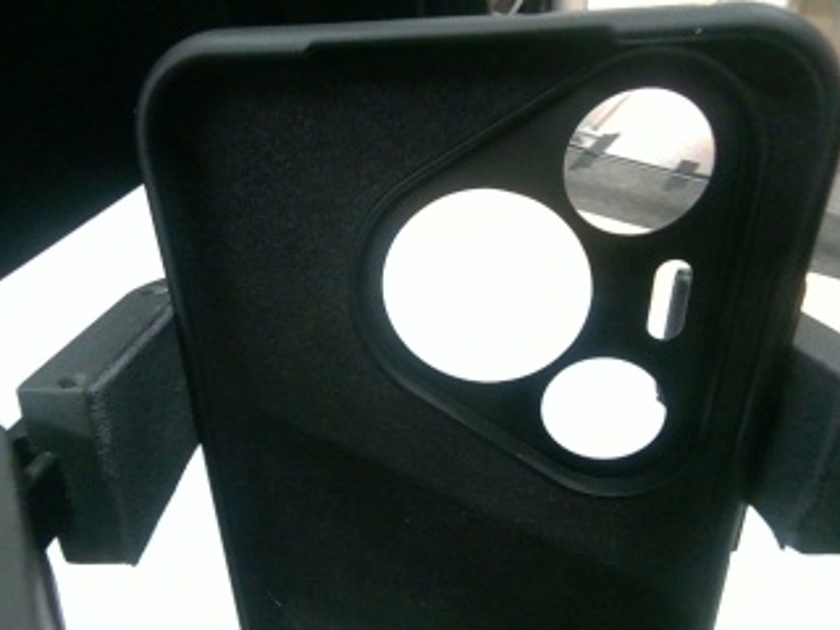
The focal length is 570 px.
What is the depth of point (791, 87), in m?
0.07
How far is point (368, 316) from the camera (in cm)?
8.1
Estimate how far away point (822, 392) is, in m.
0.07
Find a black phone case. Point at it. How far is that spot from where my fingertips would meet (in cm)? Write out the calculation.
Where the fingertips would meet: at (443, 348), depth ≈ 11.2 cm
Black phone case: at (416, 518), depth ≈ 9.2 cm
Forward = object depth - fingertip depth = 9.2 - 11.2 = -2.0 cm
Right of the fingertips ≈ -0.6 cm
Down from the fingertips ≈ 2.6 cm
Total distance = √(forward² + right² + down²) = √((-2.0)² + (-0.6)² + 2.6²) = 3.3 cm
